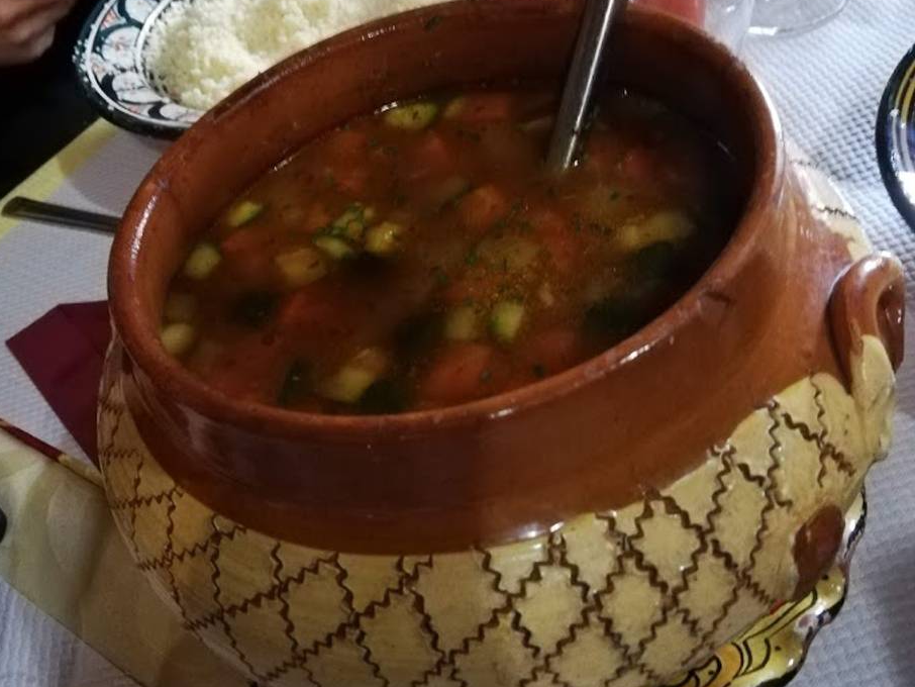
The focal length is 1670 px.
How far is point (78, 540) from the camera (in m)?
0.748
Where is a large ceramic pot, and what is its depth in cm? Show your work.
Location: (518, 477)
Endpoints: (115, 515), (899, 327)
Span in the image = √((899 − 115)² + (515 − 327)²) = 806 px
Actual span ≈ 25.7 cm
Depth = focal length × actual span / span in the image = 1670 × 25.7 / 806 = 53.2 cm
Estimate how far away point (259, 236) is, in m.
0.637
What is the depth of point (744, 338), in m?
0.531
